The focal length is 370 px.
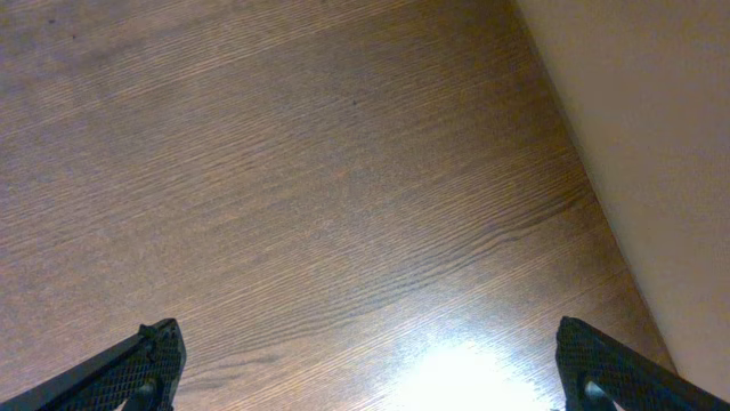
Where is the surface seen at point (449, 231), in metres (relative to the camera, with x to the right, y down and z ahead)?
(0.089, 0.027, 0.372)

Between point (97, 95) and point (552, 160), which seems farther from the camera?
point (552, 160)

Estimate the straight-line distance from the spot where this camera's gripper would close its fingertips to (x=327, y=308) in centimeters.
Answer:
26.2

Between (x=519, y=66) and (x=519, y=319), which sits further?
(x=519, y=66)

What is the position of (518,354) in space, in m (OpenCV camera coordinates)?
(0.158, 0.151, 0.370)

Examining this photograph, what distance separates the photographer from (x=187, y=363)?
0.33m

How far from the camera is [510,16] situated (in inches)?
16.01

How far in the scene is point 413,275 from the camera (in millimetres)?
362

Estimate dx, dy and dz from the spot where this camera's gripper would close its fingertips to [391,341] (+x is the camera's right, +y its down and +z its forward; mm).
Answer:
(29, 97, 258)

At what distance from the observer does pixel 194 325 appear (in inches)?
12.95

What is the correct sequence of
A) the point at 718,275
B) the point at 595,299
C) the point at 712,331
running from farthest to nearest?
1. the point at 595,299
2. the point at 712,331
3. the point at 718,275

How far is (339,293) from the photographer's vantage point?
350 millimetres

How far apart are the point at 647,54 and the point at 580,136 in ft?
0.37

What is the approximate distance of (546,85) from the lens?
404 millimetres

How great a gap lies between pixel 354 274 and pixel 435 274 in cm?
8.1

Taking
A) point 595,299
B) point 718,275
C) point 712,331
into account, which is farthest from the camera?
point 595,299

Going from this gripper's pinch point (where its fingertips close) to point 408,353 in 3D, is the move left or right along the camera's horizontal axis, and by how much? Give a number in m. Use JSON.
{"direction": "right", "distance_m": 0.046}

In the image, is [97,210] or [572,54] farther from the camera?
[572,54]

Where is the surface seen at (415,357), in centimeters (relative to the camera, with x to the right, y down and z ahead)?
(5.2, 14.8, 35.5)

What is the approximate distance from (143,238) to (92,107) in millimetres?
128

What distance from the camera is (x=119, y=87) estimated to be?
0.34m

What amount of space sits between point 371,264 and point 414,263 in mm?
43

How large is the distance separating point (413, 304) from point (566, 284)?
0.17 m

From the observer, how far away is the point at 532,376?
370 millimetres

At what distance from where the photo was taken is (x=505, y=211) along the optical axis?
383mm

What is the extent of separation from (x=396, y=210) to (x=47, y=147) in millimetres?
321

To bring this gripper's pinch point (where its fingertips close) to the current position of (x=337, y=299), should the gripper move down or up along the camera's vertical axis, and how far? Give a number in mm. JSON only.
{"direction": "down", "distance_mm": 55}
